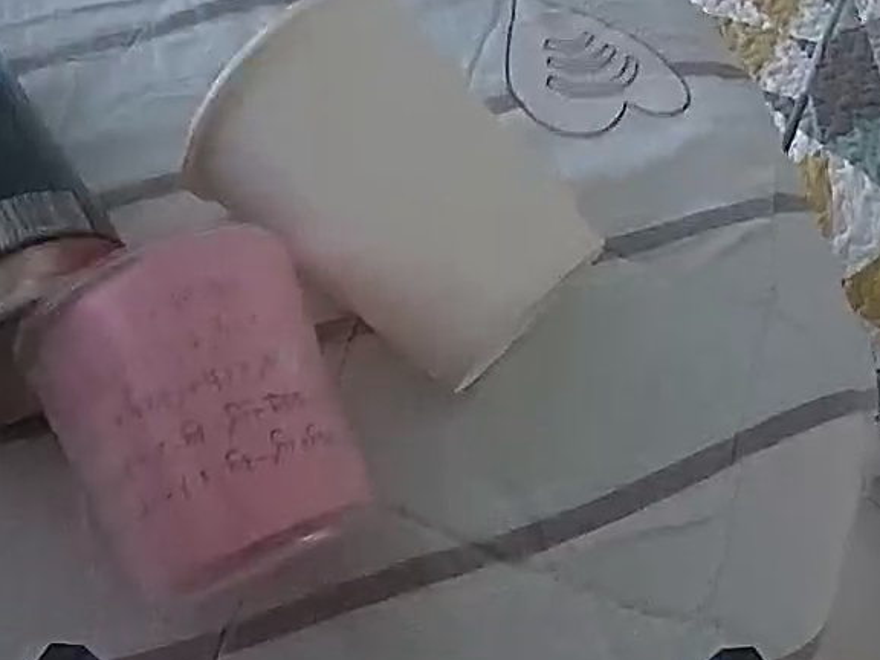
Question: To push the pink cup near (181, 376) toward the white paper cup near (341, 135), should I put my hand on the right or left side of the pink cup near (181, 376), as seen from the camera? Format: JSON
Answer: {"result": "left"}

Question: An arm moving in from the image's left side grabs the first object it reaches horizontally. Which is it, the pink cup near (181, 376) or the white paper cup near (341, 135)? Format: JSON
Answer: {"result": "the pink cup"}

